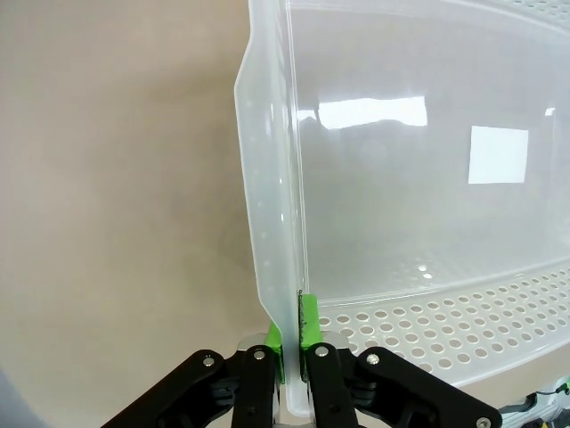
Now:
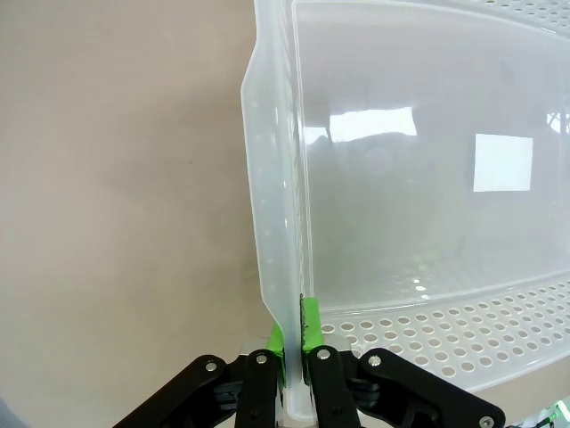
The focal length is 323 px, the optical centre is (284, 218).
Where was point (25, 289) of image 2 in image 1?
[107, 277]
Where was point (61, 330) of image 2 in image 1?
[161, 325]
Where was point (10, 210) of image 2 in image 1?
[97, 170]
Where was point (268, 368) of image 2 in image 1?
on the gripper
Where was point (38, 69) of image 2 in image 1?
out of view
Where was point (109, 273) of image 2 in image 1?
hidden
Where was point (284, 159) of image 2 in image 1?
moved
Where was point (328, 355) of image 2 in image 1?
on the gripper
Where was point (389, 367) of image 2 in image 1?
on the gripper
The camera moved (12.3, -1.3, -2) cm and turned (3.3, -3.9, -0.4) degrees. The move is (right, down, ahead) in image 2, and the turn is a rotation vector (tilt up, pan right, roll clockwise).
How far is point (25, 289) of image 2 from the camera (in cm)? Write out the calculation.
In image 1: (107, 277)
Lens distortion: too large to triangulate
Estimated depth ≈ 21.2 cm
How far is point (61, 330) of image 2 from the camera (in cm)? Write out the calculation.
In image 1: (161, 325)
Lens distortion: too large to triangulate
Estimated depth ≈ 22.1 cm
